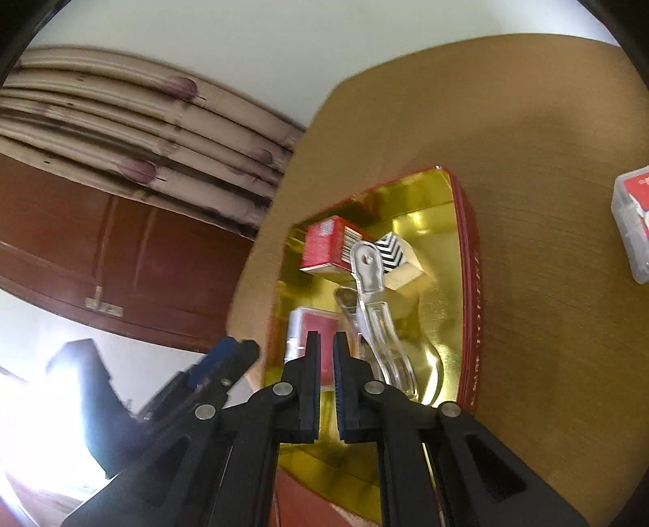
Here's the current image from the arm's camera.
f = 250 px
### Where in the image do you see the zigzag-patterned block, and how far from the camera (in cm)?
[396, 258], 17.8 centimetres

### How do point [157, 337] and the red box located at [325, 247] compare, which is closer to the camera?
the red box located at [325, 247]

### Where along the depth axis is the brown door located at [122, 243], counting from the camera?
73.7 centimetres

